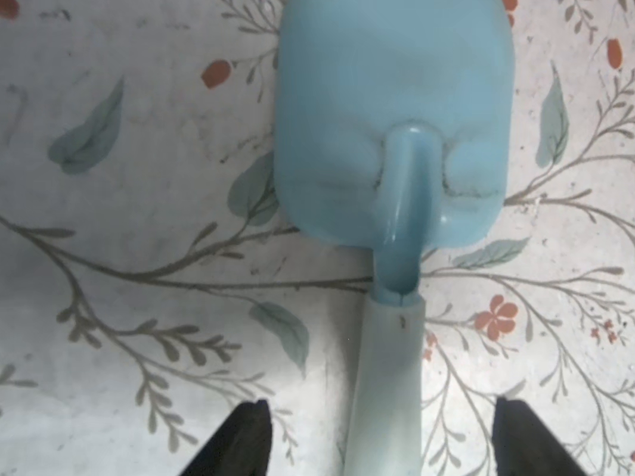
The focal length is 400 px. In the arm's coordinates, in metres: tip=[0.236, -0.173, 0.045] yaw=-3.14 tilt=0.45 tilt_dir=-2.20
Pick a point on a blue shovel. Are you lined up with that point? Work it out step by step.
Blue shovel: at (395, 52)
Spot straight below the gripper: (355, 373)
Error right in the picture ≈ 0.010 m
Error up in the picture ≈ 0.084 m
Picture right, in the arm's axes = (cos(yaw), sin(yaw)) = (cos(-3.14), sin(-3.14)) = (-1.000, -0.002)
Picture up, in the arm's axes = (-sin(yaw), cos(yaw)) = (0.002, -1.000)
Move = error right × picture right + error up × picture up = 0.010 × (-1.000, -0.002) + 0.084 × (0.002, -1.000) = (-0.010, -0.084) m
Target = tip + move = (0.236, -0.173) + (-0.010, -0.084) = (0.226, -0.257) m
Distance to move = √((-0.010)² + (-0.084)²) = 0.085 m
Lined up (within 0.02 m)? 0.085 ≥ 0.02, so no
